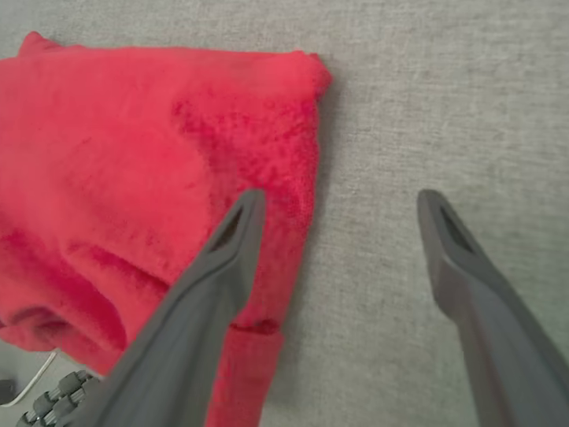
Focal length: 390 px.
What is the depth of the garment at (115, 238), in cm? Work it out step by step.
Real span ≈ 13.6 cm
Opposite edges: (98, 371), (140, 48)
Span in pixels = √((140 − 98)² + (371 − 48)²) = 326 px
Depth = focal length × real span ÷ span in pixels = 390 × 13.6 ÷ 326 = 16.3 cm
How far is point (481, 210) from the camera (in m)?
0.123
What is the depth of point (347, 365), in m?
0.137
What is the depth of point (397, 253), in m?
0.133
